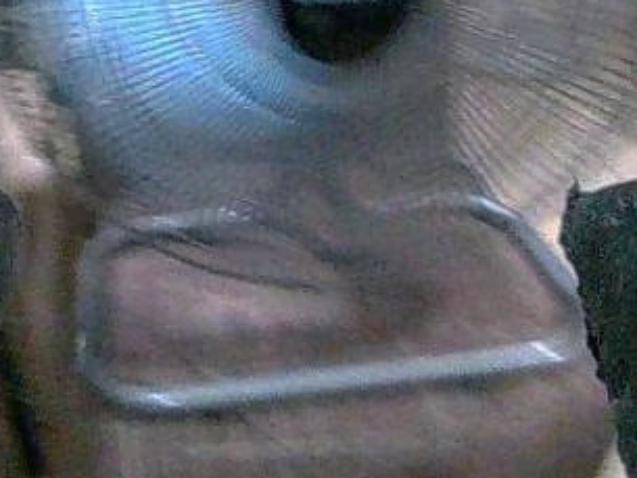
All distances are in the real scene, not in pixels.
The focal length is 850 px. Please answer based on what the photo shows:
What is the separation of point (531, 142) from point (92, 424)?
1.148ft

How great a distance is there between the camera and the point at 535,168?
1.808 feet

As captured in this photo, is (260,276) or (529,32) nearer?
(529,32)

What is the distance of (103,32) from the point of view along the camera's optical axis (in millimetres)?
473

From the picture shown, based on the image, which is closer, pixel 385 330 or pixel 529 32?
pixel 529 32

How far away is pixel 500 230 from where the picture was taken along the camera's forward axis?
76.5cm

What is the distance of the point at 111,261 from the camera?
718 mm

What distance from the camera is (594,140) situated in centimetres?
54.4

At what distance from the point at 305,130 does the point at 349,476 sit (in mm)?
240

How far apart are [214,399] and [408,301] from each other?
0.18 metres

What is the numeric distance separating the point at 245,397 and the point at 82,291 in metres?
0.18

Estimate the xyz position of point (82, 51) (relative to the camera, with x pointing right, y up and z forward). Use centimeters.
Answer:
(-13.9, 11.0, 48.1)

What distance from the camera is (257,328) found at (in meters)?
0.66

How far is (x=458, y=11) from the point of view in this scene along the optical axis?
472 millimetres

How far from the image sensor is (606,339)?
0.10 metres

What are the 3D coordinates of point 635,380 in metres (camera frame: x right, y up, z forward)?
(0.032, -0.014, 0.091)

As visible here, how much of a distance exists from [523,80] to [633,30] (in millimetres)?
69

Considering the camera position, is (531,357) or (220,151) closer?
(220,151)

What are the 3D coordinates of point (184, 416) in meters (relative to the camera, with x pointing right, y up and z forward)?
(-0.093, -0.121, 0.590)

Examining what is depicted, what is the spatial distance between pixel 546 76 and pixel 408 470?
0.28 meters

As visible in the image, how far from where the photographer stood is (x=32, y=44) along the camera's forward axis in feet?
1.59
